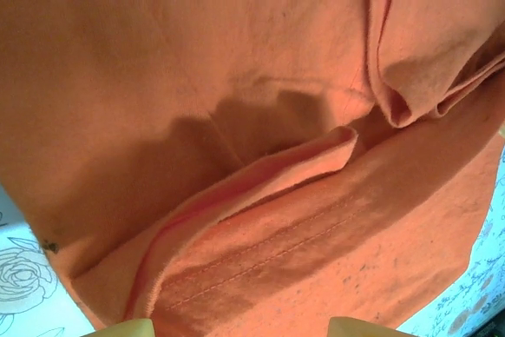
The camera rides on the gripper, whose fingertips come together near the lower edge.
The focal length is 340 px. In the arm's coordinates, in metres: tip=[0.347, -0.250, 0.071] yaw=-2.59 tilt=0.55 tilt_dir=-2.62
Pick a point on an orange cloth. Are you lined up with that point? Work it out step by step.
Orange cloth: at (121, 110)
Spot straight below the gripper: (182, 259)
Offset right in the picture ≈ -0.011 m
Offset up in the picture ≈ 0.053 m
Picture right, in the arm's axes = (cos(yaw), sin(yaw)) = (cos(-2.59), sin(-2.59)) = (-0.852, -0.524)
Picture up, in the arm's axes = (-sin(yaw), cos(yaw)) = (0.524, -0.852)
Move = offset right × picture right + offset up × picture up = -0.011 × (-0.852, -0.524) + 0.053 × (0.524, -0.852) = (0.037, -0.039) m
Target = tip + move = (0.347, -0.250) + (0.037, -0.039) = (0.384, -0.289) m
Distance to move = √(0.037² + (-0.039)²) = 0.054 m
Lined up (within 0.02 m)? 0.054 ≥ 0.02, so no
